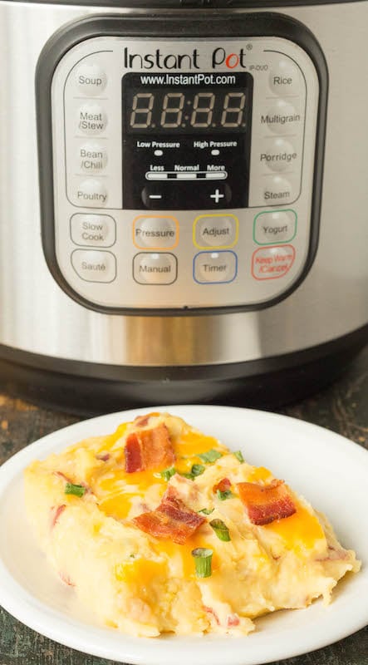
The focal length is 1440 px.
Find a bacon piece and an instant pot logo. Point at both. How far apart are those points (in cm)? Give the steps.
Bacon piece: at (170, 519), depth ≈ 66.5 cm
Instant pot logo: at (184, 60), depth ≈ 77.0 cm
Difference in the image plane ≈ 23.1 cm
Depth difference = 77.0 - 66.5 = 10.5 cm
Straight-line distance = √(difference in the image plane² + depth difference²) = √(23.1² + 10.5²) = 25.4 cm
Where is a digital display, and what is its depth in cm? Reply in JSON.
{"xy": [186, 107], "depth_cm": 78.0}
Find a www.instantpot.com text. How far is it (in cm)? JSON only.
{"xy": [188, 79], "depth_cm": 77.4}
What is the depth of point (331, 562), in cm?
67.3
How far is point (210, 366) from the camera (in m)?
0.843
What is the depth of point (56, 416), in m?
0.888
